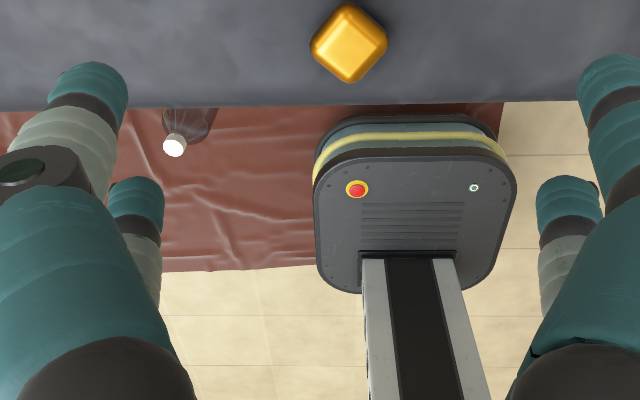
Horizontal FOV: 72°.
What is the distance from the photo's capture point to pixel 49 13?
232 mm

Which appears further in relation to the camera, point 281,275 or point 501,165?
point 281,275

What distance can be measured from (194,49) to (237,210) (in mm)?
1067

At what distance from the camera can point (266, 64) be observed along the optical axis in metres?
0.25

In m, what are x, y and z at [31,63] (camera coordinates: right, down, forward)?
(-0.163, -0.077, 0.250)

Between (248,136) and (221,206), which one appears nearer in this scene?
(248,136)

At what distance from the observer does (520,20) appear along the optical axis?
0.748ft

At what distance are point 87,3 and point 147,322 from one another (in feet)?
0.76

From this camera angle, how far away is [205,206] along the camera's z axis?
1297 mm

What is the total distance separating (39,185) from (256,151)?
1114 mm

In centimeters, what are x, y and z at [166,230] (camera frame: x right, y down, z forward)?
(-47.5, 9.4, 136.5)

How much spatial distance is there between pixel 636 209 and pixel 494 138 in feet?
3.37

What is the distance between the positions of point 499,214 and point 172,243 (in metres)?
0.97

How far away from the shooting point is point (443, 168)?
0.89 m

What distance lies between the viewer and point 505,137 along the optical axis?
1122 mm

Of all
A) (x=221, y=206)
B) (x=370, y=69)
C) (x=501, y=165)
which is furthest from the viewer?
(x=221, y=206)

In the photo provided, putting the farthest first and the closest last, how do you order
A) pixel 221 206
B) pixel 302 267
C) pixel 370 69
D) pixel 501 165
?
1. pixel 302 267
2. pixel 221 206
3. pixel 501 165
4. pixel 370 69

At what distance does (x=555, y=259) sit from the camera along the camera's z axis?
0.353ft

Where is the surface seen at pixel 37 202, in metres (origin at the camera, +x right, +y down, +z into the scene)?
(-0.042, 0.000, 0.065)

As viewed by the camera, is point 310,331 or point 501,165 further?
point 310,331

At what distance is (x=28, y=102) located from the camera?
270 mm

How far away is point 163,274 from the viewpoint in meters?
1.50

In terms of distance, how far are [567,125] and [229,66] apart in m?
1.08
